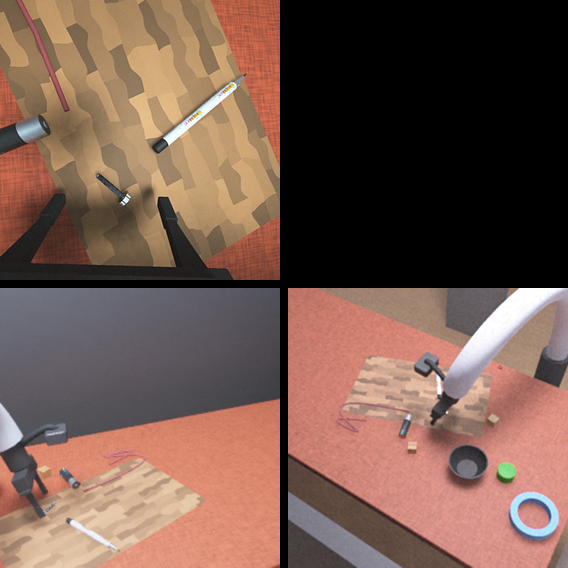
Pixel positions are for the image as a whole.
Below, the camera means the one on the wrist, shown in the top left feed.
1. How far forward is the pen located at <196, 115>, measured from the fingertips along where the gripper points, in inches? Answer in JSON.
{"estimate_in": 1.7}
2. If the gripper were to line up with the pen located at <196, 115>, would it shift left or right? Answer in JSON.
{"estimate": "right"}
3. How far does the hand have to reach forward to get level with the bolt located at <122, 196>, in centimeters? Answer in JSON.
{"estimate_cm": 1.1}
